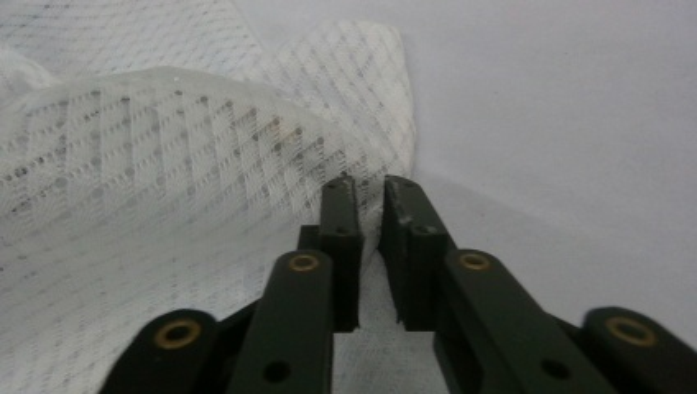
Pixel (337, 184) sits 9.8 cm from the camera.
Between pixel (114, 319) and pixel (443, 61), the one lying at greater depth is pixel (443, 61).
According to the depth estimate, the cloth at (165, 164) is 11.0 cm from the camera.
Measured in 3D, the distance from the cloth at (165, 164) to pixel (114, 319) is 4.8 cm.
